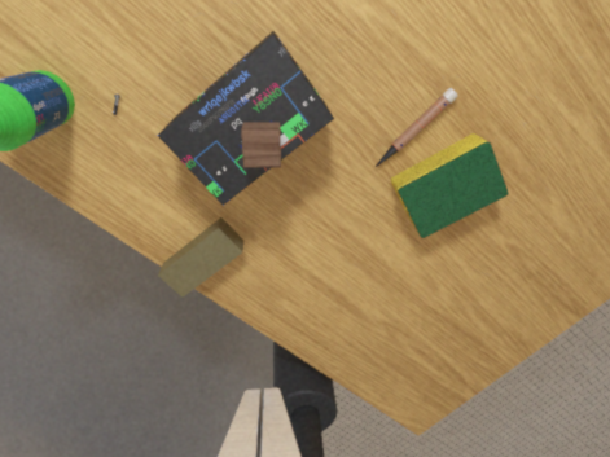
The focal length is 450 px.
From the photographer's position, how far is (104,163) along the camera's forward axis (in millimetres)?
465

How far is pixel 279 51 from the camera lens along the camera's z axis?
1.163ft

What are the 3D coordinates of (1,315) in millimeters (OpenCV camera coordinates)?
(-464, 134, 675)

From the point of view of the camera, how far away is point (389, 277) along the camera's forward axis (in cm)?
54.6

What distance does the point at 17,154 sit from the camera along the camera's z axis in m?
0.456

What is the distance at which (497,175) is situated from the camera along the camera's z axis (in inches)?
17.88

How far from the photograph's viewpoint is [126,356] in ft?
2.577

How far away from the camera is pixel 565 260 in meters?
0.552

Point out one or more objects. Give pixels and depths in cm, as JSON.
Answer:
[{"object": "bottle", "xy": [7, 111], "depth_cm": 33.8}, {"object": "bolt", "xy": [115, 102], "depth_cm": 43.6}, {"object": "box", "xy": [242, 102], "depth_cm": 36.9}, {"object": "sponge", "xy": [450, 185], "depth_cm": 45.6}, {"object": "marker", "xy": [420, 123], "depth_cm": 45.6}, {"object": "block", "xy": [260, 144], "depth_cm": 35.4}]

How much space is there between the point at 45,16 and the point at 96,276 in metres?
0.586

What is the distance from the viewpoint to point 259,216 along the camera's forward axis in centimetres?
50.1

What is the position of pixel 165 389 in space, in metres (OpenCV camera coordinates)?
(-0.254, 0.292, 0.793)
